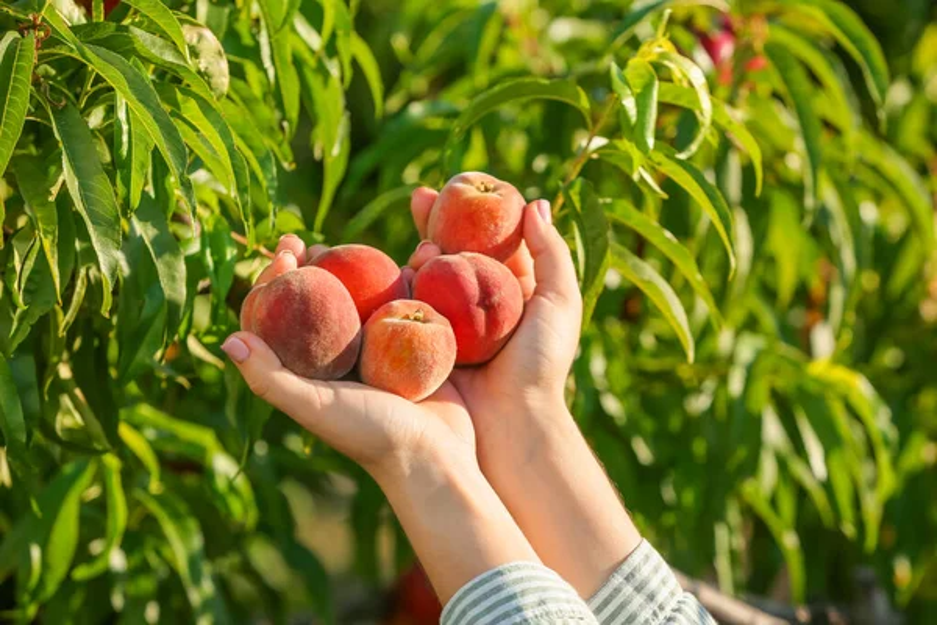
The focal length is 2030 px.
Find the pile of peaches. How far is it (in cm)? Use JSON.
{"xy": [397, 307], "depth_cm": 115.3}
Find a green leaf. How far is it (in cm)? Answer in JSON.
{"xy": [89, 192], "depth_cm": 106.1}
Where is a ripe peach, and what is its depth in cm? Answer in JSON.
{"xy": [306, 322], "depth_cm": 110.5}
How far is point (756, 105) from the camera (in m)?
1.583
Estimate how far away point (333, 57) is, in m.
1.345
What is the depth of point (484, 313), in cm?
117.2
